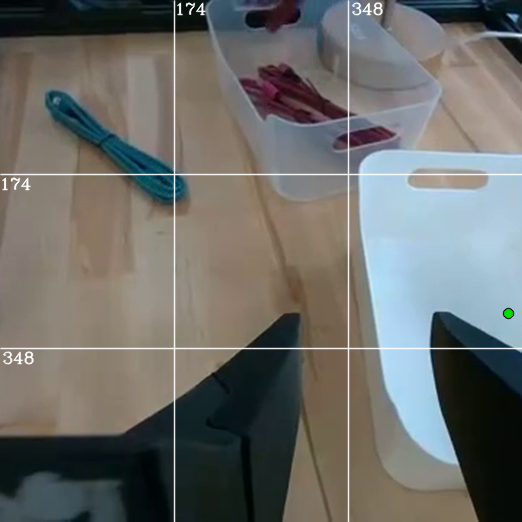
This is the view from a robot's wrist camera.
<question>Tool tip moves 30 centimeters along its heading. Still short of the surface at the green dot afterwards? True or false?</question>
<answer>false</answer>
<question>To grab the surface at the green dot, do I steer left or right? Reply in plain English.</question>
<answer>Right.</answer>
